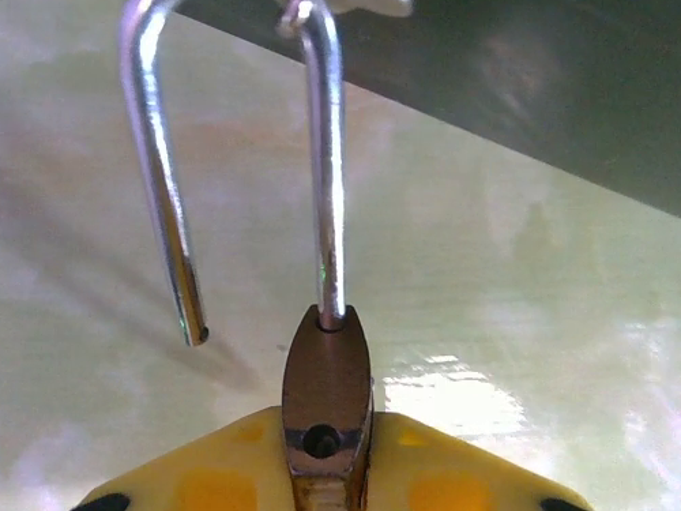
[request] Need depth of point column 301, row 462 from the camera.
[reply] 7.3 cm
[request] What is the direct line distance between the small brass padlock near column 326, row 391 and point column 441, row 289?
[reply] 4.9 cm
[request] What's the z-distance of the small brass padlock near column 326, row 391 from the camera?
[reply] 8.0 cm
[request] Is it the case that point column 278, row 288 is closer to the camera than point column 328, row 447? Reply YES or NO.
[reply] NO
[request] Tell me if point column 347, row 334 is nearer to the camera than 20 cm. Reply YES or NO.
[reply] YES
[request] depth from camera for point column 441, row 289
[reply] 12.1 cm
[request] How far is point column 620, row 327 to point column 328, row 447?
[reply] 8.6 cm
